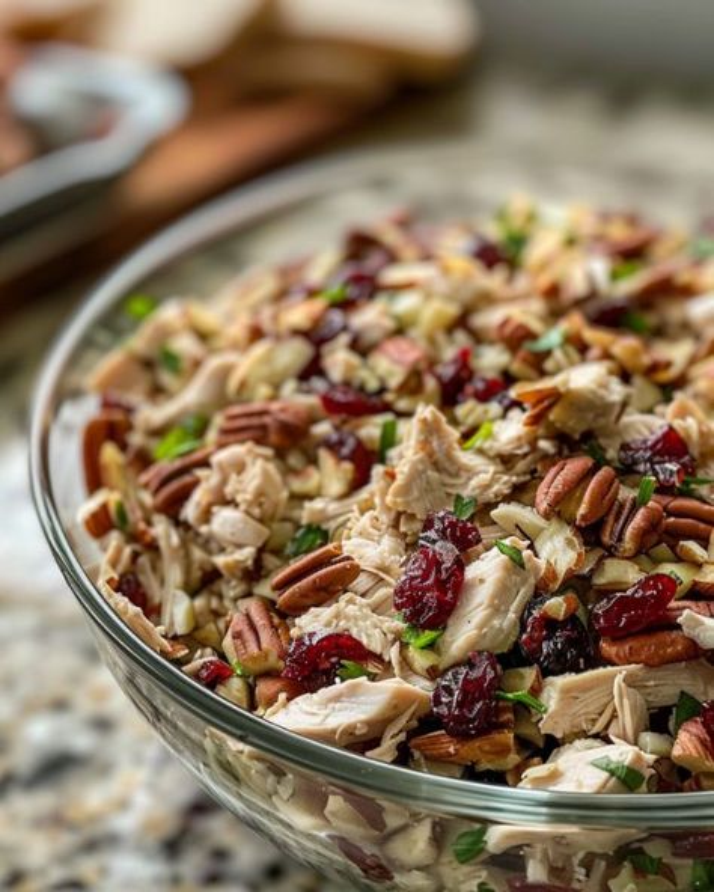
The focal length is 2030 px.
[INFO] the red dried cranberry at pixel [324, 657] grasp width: 14 millimeters
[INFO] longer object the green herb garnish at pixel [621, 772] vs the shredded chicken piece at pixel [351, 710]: The shredded chicken piece
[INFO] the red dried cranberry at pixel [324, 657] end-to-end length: 22 millimeters
